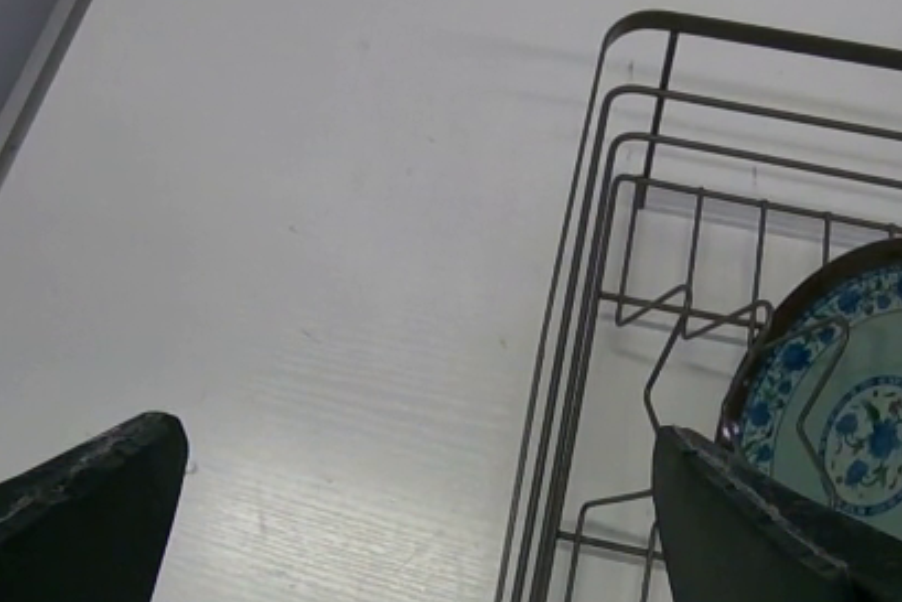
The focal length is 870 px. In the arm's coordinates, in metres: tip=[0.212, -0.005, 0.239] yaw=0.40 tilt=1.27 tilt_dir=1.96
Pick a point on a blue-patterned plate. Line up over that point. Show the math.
Blue-patterned plate: at (885, 395)
Spot straight below the gripper: (421, 588)
Offset right in the picture ≈ 0.169 m
Offset up in the picture ≈ 0.061 m
Picture right, in the arm's axes = (cos(yaw), sin(yaw)) = (cos(0.40), sin(0.40)) = (0.921, 0.389)
Picture up, in the arm's axes = (-sin(yaw), cos(yaw)) = (-0.389, 0.921)
Move = offset right × picture right + offset up × picture up = 0.169 × (0.921, 0.389) + 0.061 × (-0.389, 0.921) = (0.132, 0.122) m
Goal = tip + move = (0.212, -0.005) + (0.132, 0.122) = (0.344, 0.117) m
Distance to move = √(0.132² + 0.122²) = 0.180 m
Already lined up (within 0.02 m)? 0.180 ≥ 0.02, so no
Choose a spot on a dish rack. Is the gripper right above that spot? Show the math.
Dish rack: at (748, 153)
Spot straight below the gripper: (421, 588)
Offset right in the picture ≈ 0.160 m
Offset up in the picture ≈ 0.211 m
Picture right, in the arm's axes = (cos(yaw), sin(yaw)) = (cos(0.40), sin(0.40)) = (0.921, 0.389)
Picture up, in the arm's axes = (-sin(yaw), cos(yaw)) = (-0.389, 0.921)
Move = offset right × picture right + offset up × picture up = 0.160 × (0.921, 0.389) + 0.211 × (-0.389, 0.921) = (0.065, 0.257) m
Goal = tip + move = (0.212, -0.005) + (0.065, 0.257) = (0.277, 0.252) m
Distance to move = √(0.065² + 0.257²) = 0.265 m
Lined up (within 0.02 m)? 0.265 ≥ 0.02, so no
